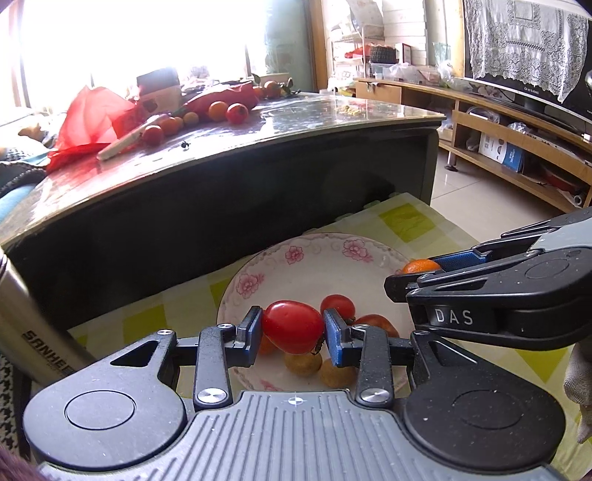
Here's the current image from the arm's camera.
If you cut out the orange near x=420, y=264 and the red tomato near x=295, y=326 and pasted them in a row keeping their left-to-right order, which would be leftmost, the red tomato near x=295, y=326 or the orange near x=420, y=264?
the red tomato
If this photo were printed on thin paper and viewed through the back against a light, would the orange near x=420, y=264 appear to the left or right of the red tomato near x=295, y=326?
left
